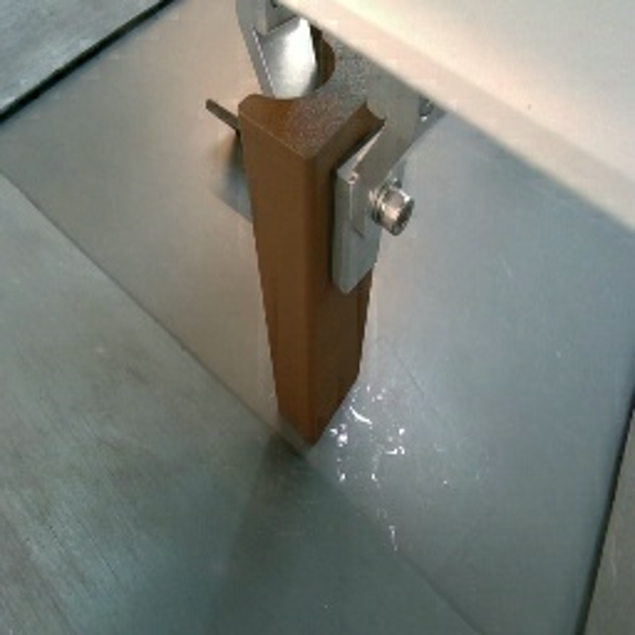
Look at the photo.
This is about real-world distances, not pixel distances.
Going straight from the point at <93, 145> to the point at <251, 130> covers 27.9 cm.
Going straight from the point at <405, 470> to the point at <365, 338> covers 6.7 cm.
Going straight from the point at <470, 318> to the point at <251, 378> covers 14.8 cm.
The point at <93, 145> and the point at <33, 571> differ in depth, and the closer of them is the point at <33, 571>.
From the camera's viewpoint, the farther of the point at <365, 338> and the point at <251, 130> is the point at <365, 338>.
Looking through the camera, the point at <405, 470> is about 22.0 cm away.
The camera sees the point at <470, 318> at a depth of 26.1 cm.
